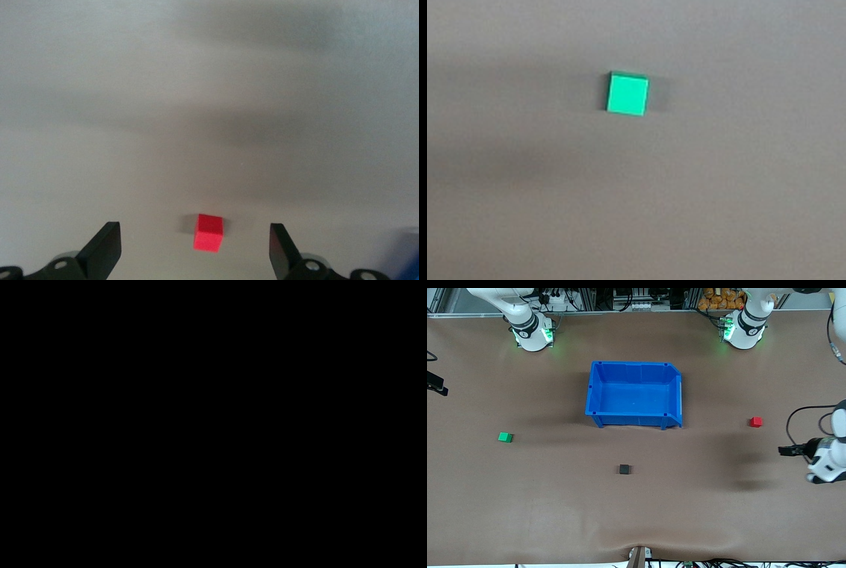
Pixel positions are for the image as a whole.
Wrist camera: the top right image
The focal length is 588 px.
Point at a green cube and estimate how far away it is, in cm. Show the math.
Pixel: (628, 94)
Endpoints: (625, 113), (630, 74)
Size in the image = √((630 − 625)² + (113 − 74)²) = 39 px
Real size ≈ 3.8 cm
Distance = focal length × real size / size in the image = 588 × 3.8 / 39 = 57.3 cm
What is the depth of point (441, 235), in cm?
63.0
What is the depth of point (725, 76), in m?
0.585
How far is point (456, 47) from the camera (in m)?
0.589
